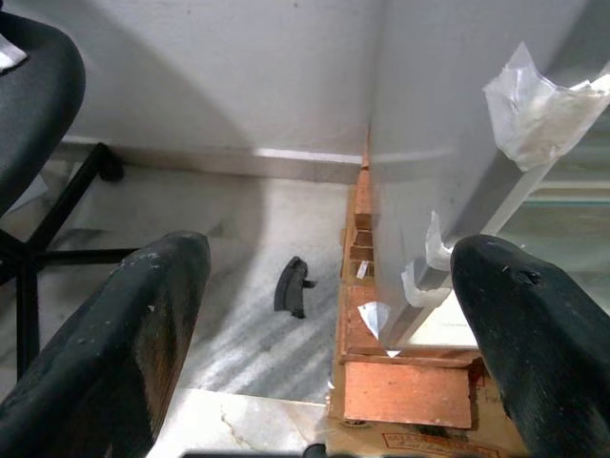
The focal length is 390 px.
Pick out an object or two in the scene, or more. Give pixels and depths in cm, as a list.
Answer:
- black office chair (30, 76): 43.6 cm

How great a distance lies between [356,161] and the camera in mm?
829

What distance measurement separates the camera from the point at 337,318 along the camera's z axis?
739 millimetres

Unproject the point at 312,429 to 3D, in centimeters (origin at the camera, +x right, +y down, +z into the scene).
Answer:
(0.8, 34.6, 67.9)

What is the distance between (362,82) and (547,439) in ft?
2.213

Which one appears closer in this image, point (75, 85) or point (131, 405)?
point (131, 405)

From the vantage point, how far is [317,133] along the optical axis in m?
0.793

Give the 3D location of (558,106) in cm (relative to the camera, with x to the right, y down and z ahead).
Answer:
(8.9, -4.4, 13.8)

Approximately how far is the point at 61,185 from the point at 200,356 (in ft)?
1.713

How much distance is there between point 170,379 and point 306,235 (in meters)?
0.778

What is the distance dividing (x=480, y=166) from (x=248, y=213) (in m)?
0.737

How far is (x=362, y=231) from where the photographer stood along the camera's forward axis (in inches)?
27.30

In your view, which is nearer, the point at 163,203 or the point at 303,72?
the point at 303,72

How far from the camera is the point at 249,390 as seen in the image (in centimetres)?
71.9

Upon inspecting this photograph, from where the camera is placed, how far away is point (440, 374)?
63.4cm

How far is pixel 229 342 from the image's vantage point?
2.505ft

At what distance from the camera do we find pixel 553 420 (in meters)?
0.065

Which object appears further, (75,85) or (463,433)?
(463,433)
